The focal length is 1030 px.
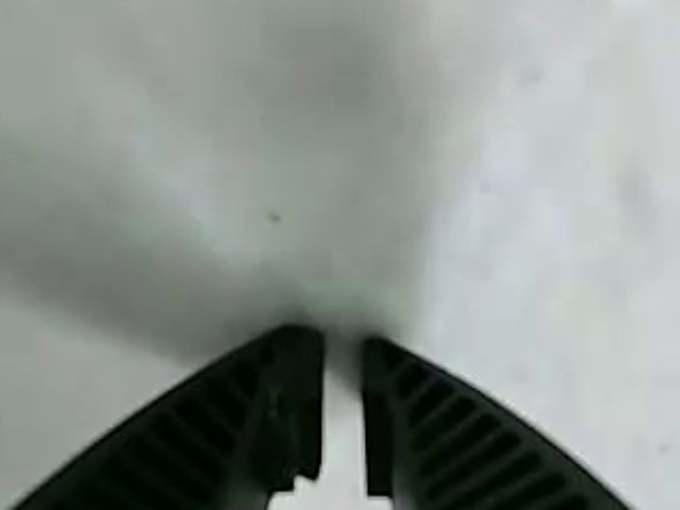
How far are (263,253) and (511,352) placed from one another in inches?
1.25

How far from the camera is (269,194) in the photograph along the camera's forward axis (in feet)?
0.348

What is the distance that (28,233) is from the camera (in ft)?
0.355

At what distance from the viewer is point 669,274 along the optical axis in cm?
11.3

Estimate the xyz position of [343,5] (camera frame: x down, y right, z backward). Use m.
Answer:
(-0.023, 0.000, -0.093)

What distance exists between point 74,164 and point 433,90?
0.036m

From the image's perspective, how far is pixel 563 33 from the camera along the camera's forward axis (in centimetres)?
9.5

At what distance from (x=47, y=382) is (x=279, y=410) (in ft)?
0.099

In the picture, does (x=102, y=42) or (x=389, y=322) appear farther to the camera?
(x=389, y=322)

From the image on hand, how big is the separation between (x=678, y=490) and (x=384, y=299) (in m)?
0.051

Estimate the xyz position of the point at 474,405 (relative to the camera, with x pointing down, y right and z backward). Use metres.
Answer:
(0.016, 0.014, -0.111)

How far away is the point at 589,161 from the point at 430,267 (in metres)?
0.021

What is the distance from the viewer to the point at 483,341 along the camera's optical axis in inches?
4.69

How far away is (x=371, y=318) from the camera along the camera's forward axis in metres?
0.117

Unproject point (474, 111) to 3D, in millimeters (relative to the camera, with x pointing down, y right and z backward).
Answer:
(-14, 13, -100)

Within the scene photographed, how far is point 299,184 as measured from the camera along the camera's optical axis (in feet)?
0.345

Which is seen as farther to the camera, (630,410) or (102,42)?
(630,410)

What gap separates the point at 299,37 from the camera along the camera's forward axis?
0.312 feet

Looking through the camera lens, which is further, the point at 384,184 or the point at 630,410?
the point at 630,410

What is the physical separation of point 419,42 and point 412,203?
0.018 meters

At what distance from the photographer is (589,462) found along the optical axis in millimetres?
132
